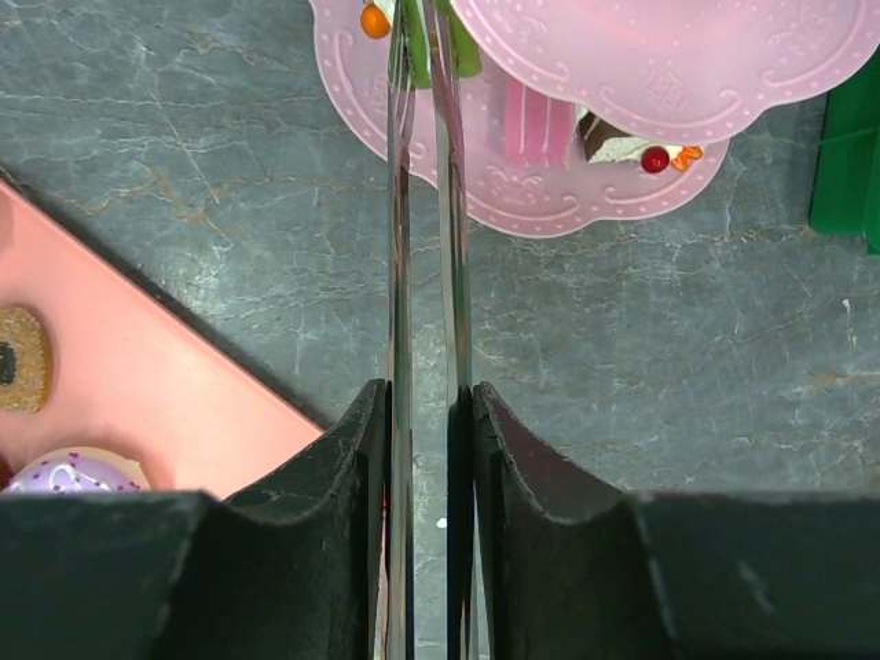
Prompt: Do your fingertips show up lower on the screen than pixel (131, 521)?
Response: no

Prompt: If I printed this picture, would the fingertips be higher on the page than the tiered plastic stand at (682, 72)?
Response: no

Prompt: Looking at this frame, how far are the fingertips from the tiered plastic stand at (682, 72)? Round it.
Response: 6 in

